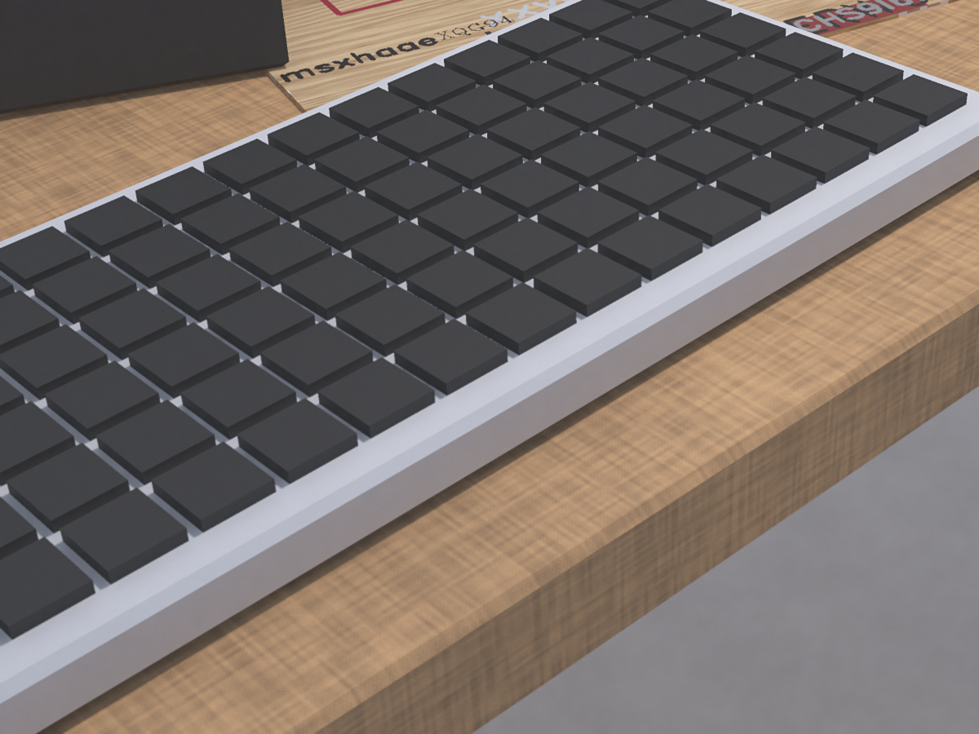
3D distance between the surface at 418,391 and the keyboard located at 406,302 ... 0.032m.
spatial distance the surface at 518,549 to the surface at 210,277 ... 0.097m.
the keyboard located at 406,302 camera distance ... 0.360m.
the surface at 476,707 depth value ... 0.319m.
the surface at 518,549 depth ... 0.323m.
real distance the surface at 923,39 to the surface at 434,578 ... 0.256m.
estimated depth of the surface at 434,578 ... 0.317m.
